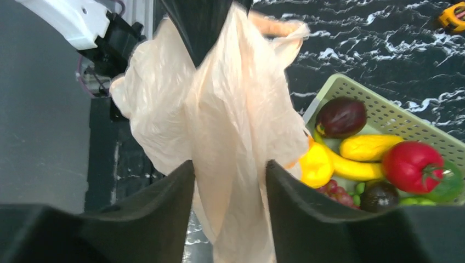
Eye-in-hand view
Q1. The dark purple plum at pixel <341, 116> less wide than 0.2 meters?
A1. yes

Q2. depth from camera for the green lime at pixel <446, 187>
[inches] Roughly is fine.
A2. That's 15 inches.

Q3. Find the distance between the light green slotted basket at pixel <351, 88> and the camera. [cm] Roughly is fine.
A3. Roughly 41 centimeters.

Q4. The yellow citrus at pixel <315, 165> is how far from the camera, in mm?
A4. Somewhere near 349 millimeters.

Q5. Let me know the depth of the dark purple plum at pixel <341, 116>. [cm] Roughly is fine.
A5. 40 centimeters.

